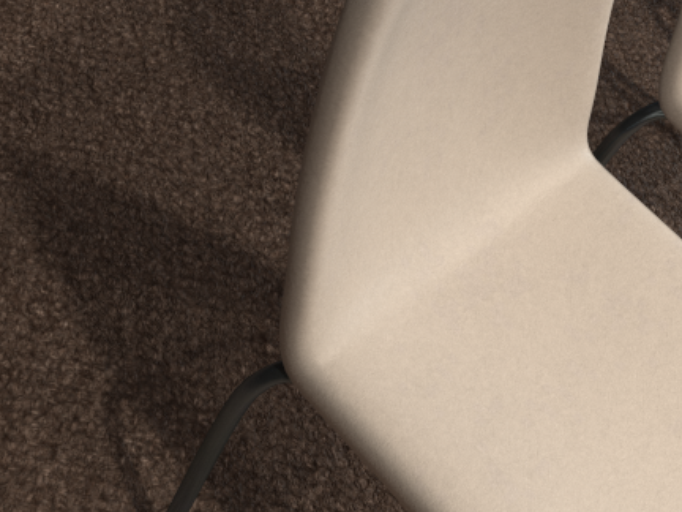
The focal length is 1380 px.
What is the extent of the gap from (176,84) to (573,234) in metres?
0.78

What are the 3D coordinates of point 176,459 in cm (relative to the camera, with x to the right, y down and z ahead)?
(-19, 24, 169)

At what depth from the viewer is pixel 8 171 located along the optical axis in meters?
1.85

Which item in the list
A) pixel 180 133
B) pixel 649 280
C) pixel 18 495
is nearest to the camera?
pixel 649 280

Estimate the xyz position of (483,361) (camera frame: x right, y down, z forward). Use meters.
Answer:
(0.14, 0.10, 1.31)

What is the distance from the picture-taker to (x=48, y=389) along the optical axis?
1697 mm

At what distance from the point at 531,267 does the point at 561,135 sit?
147 millimetres

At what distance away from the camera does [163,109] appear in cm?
196

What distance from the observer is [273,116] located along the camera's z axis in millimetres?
2007

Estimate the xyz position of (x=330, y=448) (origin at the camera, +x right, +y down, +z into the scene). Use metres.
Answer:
(-0.01, 0.24, 1.74)

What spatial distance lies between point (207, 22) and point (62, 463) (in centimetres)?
73

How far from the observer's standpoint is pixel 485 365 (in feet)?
4.30

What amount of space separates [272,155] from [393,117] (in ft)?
2.53

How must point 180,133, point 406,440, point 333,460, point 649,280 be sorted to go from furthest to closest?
1. point 180,133
2. point 333,460
3. point 649,280
4. point 406,440

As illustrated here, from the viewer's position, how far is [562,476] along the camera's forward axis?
4.14ft

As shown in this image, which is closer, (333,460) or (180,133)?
(333,460)

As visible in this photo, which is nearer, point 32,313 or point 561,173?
point 561,173

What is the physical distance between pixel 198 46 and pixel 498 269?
82 cm

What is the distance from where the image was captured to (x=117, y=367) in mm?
1734

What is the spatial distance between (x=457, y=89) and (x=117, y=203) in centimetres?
71

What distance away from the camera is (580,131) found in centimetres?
144

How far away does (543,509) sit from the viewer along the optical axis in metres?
1.23

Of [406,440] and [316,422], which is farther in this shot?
[316,422]
